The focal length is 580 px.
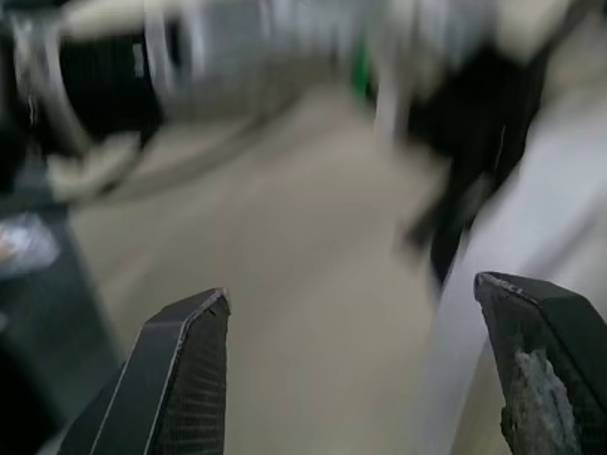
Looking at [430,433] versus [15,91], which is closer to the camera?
[430,433]

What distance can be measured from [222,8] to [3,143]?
11.1 centimetres

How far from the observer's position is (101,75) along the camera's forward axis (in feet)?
0.843

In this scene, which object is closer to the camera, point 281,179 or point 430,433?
point 430,433

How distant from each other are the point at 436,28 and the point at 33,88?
6.79 inches

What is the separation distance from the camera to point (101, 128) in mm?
266

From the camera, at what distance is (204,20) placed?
25.8cm

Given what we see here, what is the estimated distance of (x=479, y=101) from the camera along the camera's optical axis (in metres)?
0.225

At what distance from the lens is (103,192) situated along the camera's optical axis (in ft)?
1.178

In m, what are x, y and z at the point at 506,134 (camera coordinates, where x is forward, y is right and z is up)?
(0.221, 0.077, 0.035)

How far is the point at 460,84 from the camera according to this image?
228 mm

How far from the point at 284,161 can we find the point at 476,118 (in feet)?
0.406

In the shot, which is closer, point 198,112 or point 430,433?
point 430,433

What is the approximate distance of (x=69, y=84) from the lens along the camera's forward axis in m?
0.256

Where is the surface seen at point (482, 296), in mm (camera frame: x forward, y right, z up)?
(105, 33, -13)

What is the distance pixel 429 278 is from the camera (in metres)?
0.229

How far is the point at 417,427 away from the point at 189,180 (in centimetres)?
20.3

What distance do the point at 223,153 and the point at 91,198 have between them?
8.9 cm

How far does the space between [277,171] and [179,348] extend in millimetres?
248

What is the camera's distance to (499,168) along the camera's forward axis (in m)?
0.221

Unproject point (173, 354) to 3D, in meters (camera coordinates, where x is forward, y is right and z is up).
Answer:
(0.073, -0.016, -0.016)
